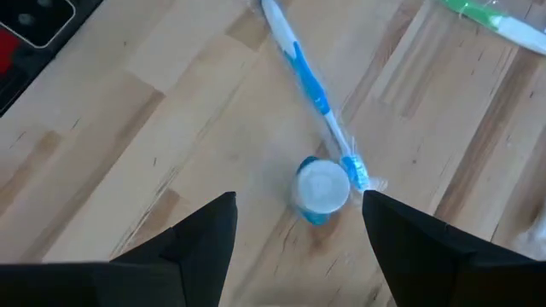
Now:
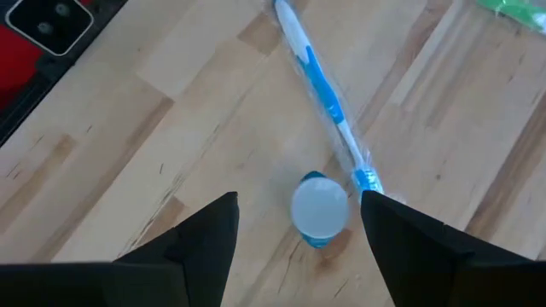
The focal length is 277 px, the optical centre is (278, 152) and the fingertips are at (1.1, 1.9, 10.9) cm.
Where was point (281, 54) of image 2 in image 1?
[269, 49]
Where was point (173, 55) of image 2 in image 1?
[161, 49]
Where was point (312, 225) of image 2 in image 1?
[318, 203]
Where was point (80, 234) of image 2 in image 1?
[71, 231]
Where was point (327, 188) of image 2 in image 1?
[331, 171]
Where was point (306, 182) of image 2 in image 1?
[308, 166]
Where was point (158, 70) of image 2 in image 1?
[146, 64]
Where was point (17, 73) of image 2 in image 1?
out of view
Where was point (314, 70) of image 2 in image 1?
[301, 65]
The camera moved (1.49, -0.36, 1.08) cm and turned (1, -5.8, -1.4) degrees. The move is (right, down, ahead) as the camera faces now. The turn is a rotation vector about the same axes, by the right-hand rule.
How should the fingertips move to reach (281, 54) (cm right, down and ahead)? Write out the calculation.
Same point in image 1: (269, 49)
Lens distortion: small
Corrected for the turn = (269, 49) rotated by (-1, 5.8, 1.4) degrees = (299, 54)
Disparity in x = 299 − 281 = 18 px
Pixels from centre = 299 − 278 = 21 px
Depth = (focal length × move right − pixels from centre × move ahead) / disparity = (277 × 1.49 − 21 × 1.08) / 18 = (412.73 − 22.68) / 18 = 390.05 / 18 = 21.7 cm
Right of the camera = (x − centre x) × depth / focal length = (281 − 278) × 21.7 / 277 = 0.2 cm
Down from the camera = (y − centre y) × depth / focal length = (54 − 152) × 21.7 / 277 = -7.7 cm
From the fingertips = (right, down, depth) − fingertips = (0.2, -7.7, 21.7) − (1.1, 1.9, 10.9) = (-0.9, -9.6, 10.8) cm
Between the fingers? no
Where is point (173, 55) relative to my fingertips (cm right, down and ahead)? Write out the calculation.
Same point in image 1: (161, 49)
Lens distortion: small
Corrected for the turn = (161, 49) rotated by (-1, 5.8, 1.4) degrees = (196, 56)
Disparity in x = 196 − 173 = 23 px
Pixels from centre = 196 − 278 = -82 px
Depth = (focal length × move right − pixels from centre × move ahead) / disparity = (277 × 1.49 − (-82) × 1.08) / 23 = (412.73 − (-88.56)) / 23 = 501.29 / 23 = 21.8 cm
Right of the camera = (x − centre x) × depth / focal length = (173 − 278) × 21.8 / 277 = -8.3 cm
Down from the camera = (y − centre y) × depth / focal length = (55 − 152) × 21.8 / 277 = -7.6 cm
From the fingertips = (right, down, depth) − fingertips = (-8.3, -7.6, 21.8) − (1.1, 1.9, 10.9) = (-9.4, -9.5, 10.9) cm
Between the fingers? no
